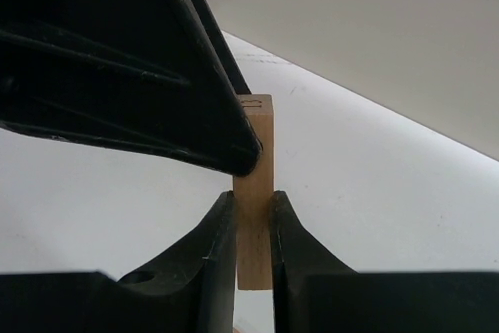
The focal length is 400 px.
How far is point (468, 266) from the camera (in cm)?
44.6
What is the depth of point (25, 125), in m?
0.099
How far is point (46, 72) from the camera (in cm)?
10.0
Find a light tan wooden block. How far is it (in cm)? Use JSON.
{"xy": [253, 191], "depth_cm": 14.2}
